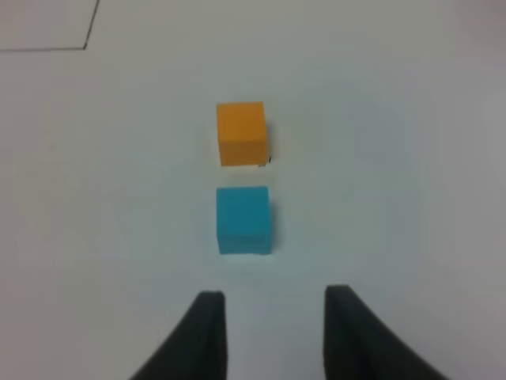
Does the orange cube @ (241,120) lie within 4 cm of the gripper's line of approach?
[A] Yes
[B] No
[A]
In a straight line, is the blue matte cube @ (243,209) within 60 cm of where the gripper's fingertips are?
[A] Yes
[B] No
[A]
